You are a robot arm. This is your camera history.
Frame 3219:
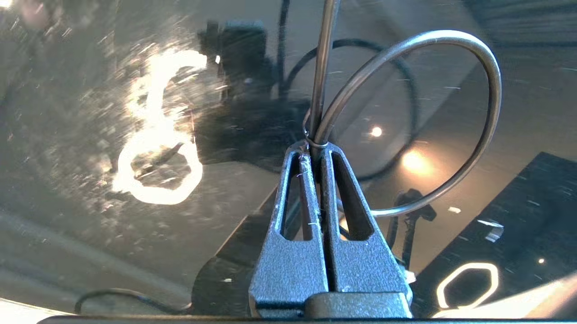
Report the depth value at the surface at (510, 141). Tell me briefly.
Looks like 19.8 cm.
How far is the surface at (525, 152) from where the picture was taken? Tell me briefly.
Approximately 20.1 cm.
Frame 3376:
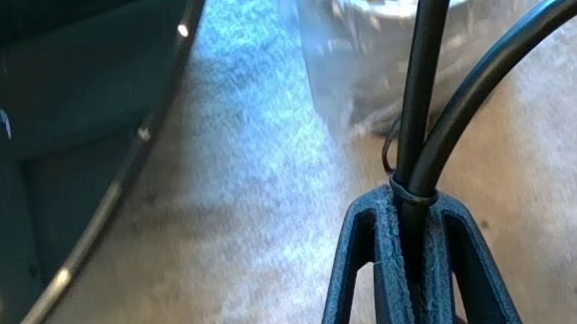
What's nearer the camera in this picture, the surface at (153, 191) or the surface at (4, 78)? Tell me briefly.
Looks like the surface at (4, 78).
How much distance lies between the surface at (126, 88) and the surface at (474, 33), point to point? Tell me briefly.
Estimated: 27.9 cm.
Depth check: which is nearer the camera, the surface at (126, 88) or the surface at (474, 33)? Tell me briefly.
Closer: the surface at (126, 88)
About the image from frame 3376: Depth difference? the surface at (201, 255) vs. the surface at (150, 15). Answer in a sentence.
It's 39.8 cm deeper.
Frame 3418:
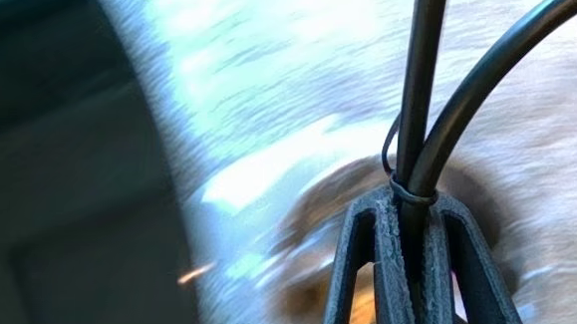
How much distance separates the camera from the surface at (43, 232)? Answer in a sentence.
The camera is 34.7 cm from the surface at (43, 232).
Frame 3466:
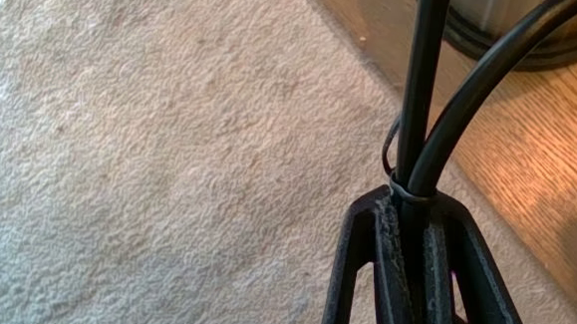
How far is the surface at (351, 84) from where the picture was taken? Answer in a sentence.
The camera is 63.1 cm from the surface at (351, 84).
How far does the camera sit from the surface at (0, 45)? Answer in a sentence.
The surface at (0, 45) sits about 70.0 cm away.
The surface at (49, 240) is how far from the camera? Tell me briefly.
64.4 cm from the camera.
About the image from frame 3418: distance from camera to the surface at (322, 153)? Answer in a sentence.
I'd estimate 46.0 cm.
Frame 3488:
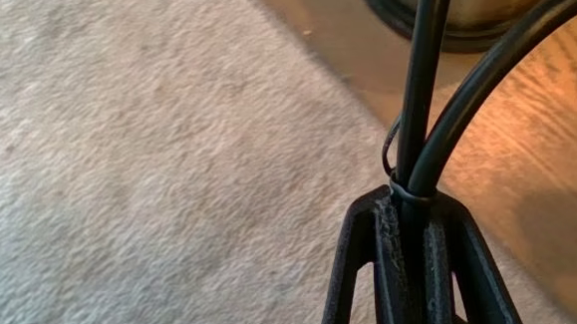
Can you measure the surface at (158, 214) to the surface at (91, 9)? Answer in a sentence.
The distance is about 21.1 cm.
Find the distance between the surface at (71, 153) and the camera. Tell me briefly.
65.1 cm or so.
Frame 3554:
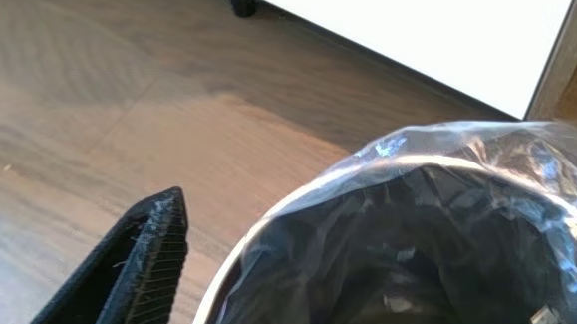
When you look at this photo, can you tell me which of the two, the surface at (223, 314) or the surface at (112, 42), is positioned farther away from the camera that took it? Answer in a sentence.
I think the surface at (112, 42).
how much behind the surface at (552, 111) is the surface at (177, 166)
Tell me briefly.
Around 16.6 cm deeper.
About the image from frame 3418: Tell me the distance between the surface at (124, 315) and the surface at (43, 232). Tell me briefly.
roughly 6.3 cm
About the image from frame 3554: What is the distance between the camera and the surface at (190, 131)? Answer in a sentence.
It's about 69.7 cm away.
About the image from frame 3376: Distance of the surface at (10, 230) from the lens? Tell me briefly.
Roughly 37.0 cm.
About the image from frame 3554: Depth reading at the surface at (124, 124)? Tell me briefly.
About 70.6 cm.
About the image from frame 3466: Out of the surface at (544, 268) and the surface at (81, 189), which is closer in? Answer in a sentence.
The surface at (544, 268) is in front.
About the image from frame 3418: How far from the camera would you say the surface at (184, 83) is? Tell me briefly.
Around 81.3 cm.
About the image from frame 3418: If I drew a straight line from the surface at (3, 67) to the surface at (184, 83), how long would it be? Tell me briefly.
Approximately 44.4 cm.
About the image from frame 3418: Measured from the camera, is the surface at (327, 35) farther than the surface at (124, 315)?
Yes.
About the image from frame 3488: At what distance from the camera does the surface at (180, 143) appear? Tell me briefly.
About 64.0 cm.
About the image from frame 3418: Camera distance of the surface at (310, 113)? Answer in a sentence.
The camera is 78.2 cm from the surface at (310, 113).
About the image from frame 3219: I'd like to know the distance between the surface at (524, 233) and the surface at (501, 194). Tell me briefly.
Looks like 4.4 cm.
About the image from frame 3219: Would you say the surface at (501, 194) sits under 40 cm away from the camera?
Yes.
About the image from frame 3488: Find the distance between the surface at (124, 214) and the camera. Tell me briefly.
Close to 63.4 cm.
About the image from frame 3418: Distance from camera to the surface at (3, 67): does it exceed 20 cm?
Yes.
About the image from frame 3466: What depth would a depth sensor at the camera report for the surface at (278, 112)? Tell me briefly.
Somewhere near 63.6 cm.
